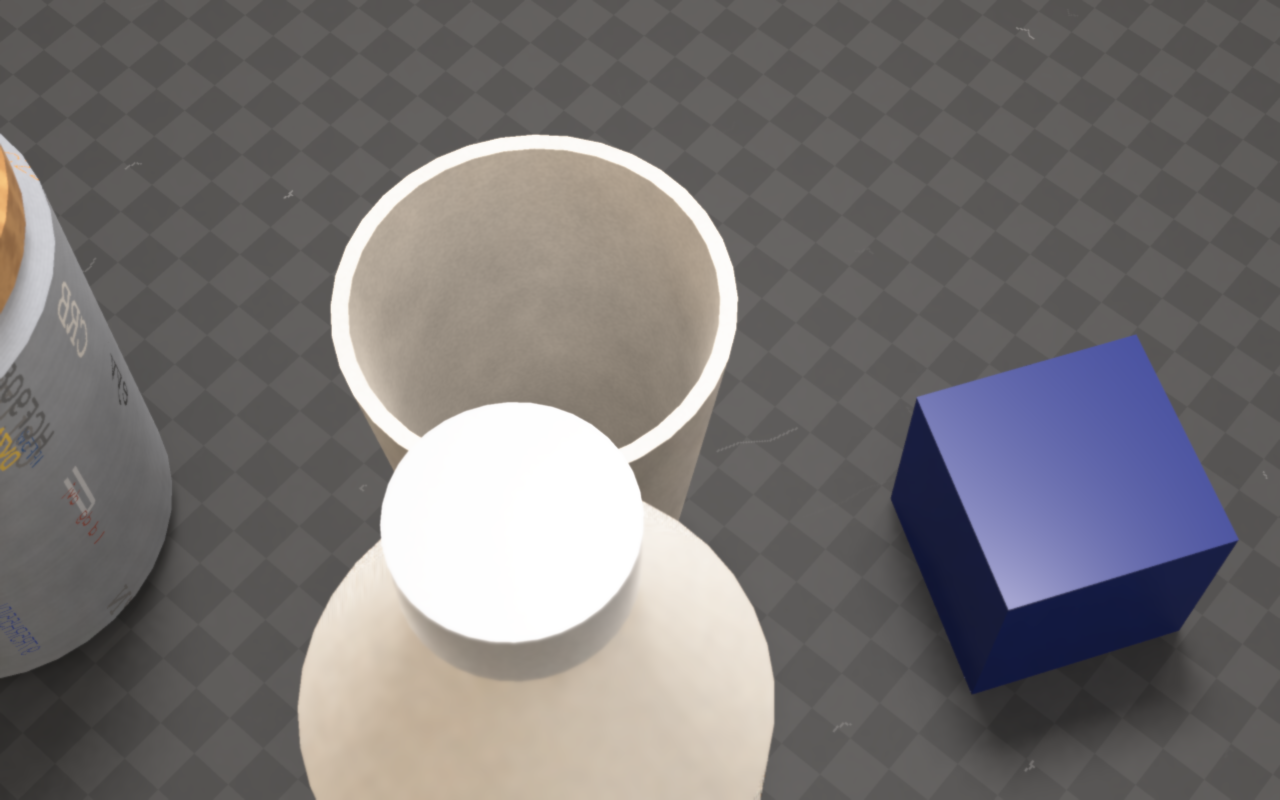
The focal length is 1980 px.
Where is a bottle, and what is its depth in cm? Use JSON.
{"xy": [533, 635], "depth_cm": 22.0}
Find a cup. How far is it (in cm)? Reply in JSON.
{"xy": [541, 302], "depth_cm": 40.7}
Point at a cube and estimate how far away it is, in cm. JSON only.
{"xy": [1057, 513], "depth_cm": 39.1}
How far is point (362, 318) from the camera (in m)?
0.36
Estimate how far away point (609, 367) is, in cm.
42.1
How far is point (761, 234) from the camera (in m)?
0.48
